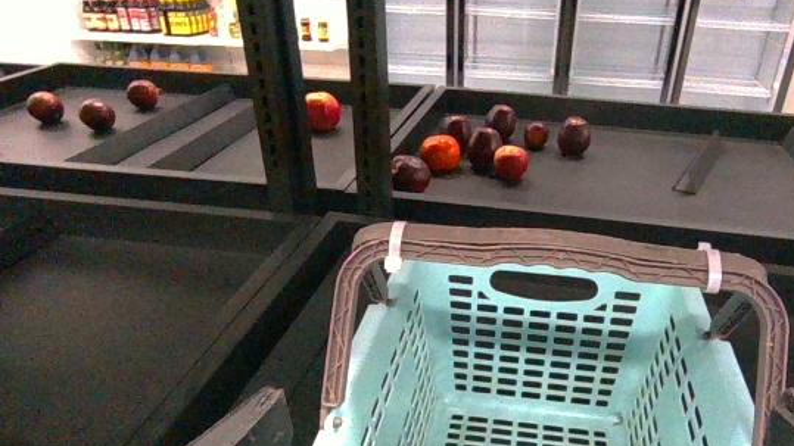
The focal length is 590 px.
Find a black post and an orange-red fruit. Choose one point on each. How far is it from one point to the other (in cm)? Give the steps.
Black post: at (364, 50), depth ~ 80.5 cm
Orange-red fruit: at (439, 150), depth ~ 128.8 cm
Difference across the image ~ 8.5 cm
Depth difference = 128.8 - 80.5 = 48.3 cm
Total distance = sqrt(difference across the image**2 + depth difference**2) = sqrt(8.5**2 + 48.3**2) = 49.0 cm
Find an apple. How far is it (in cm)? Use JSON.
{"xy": [511, 161], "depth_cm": 125.7}
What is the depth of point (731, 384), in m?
0.41
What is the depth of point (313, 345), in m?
0.72
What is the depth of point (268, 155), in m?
0.88
